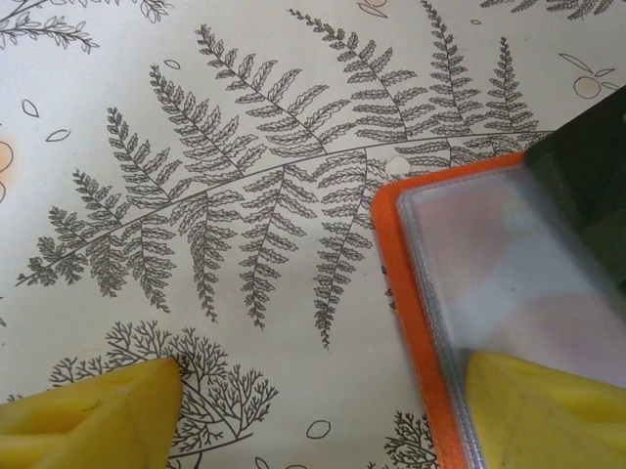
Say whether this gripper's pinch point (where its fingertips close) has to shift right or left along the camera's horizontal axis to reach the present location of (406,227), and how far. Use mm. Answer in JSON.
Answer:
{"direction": "right", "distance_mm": 23}

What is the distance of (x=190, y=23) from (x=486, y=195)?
0.340 ft

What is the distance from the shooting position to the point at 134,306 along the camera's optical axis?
101 mm

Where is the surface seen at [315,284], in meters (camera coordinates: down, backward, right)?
(0.014, -0.104, 0.000)

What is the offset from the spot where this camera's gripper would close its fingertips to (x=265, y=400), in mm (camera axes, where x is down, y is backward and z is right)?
(8, -4, -15)

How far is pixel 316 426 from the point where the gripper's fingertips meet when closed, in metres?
0.015

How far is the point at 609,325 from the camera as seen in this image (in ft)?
0.328

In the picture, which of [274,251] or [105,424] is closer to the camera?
[105,424]

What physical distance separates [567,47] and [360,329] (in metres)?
0.113

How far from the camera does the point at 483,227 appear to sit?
105 millimetres

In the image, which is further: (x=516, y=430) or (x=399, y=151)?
(x=399, y=151)

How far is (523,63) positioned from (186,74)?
0.348 ft

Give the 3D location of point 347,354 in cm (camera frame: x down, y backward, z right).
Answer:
(3.2, -10.1, 0.8)

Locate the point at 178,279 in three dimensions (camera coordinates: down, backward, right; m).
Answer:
(0.012, -0.103, -0.037)

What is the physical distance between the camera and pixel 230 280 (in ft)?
0.339

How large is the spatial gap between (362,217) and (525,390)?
0.188 ft

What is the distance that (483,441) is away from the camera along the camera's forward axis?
0.280 feet

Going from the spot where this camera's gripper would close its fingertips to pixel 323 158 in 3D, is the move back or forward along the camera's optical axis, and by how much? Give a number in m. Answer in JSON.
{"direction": "forward", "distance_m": 0.018}

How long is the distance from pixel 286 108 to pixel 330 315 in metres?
0.062

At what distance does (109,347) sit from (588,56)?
16.9 centimetres

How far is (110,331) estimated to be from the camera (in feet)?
0.326

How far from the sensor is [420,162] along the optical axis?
0.112 m

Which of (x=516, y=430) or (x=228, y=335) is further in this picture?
(x=228, y=335)

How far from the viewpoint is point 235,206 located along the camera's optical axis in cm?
10.7

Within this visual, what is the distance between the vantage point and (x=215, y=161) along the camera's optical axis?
110 mm
